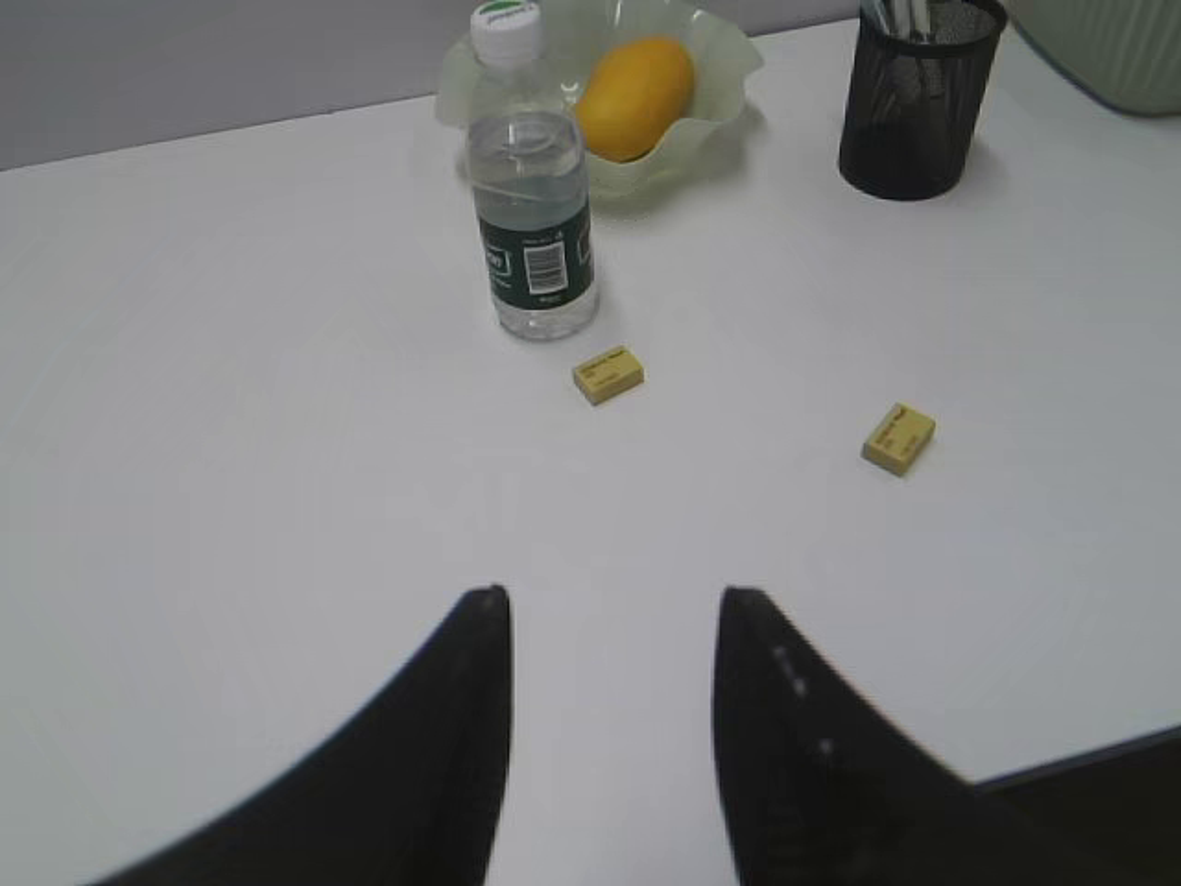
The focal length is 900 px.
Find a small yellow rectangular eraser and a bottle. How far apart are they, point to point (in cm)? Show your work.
Small yellow rectangular eraser: pixel (905, 432), depth ≈ 43.2 cm
Bottle: pixel (526, 155), depth ≈ 42.3 cm
Gap across the image ≈ 22.0 cm
Depth gap = 43.2 − 42.3 = 0.9 cm
Total distance = √(gap across the image² + depth gap²) = √(22.0² + 0.9²) = 22.0 cm
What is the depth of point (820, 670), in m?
0.095
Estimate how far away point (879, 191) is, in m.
0.574
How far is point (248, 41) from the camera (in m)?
0.630
